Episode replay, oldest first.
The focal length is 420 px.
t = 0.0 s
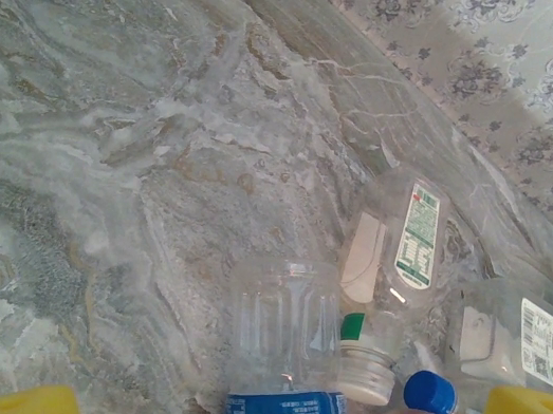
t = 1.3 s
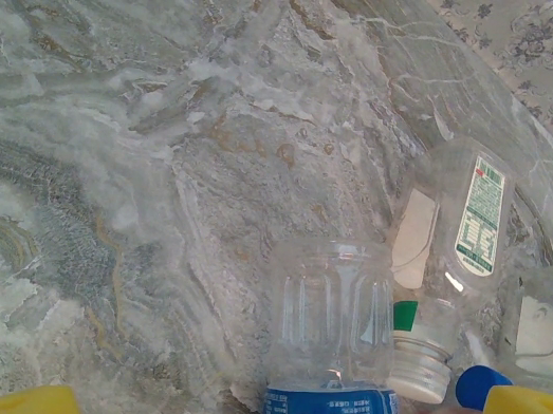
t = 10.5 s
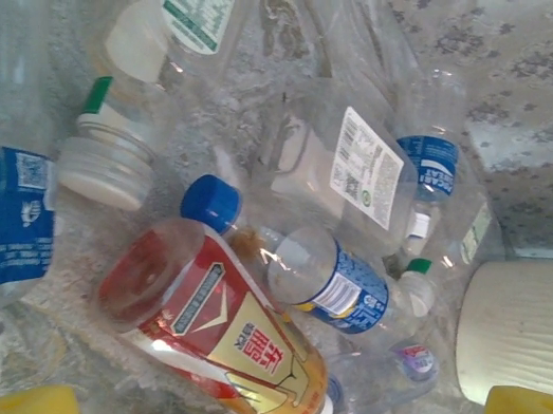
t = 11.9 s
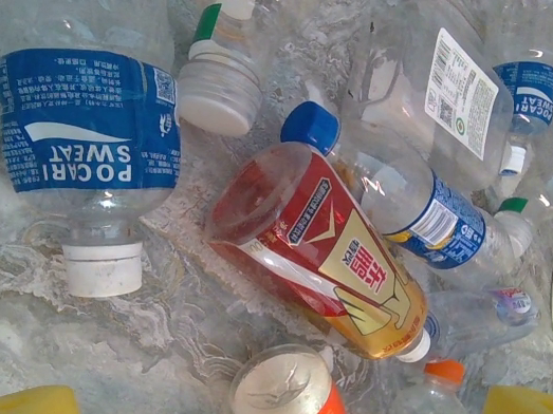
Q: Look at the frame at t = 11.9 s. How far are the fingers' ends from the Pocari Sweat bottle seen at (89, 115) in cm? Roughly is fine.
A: Approximately 11 centimeters.
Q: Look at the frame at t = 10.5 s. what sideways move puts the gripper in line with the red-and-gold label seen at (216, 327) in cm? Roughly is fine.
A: Should be 3 centimeters to the left.
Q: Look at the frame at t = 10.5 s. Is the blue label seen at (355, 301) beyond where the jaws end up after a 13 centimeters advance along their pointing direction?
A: yes
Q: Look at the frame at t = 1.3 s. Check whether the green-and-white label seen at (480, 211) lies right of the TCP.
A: yes
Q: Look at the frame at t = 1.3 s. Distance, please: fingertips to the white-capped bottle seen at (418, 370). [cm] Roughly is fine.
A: I estimate 15 centimeters.
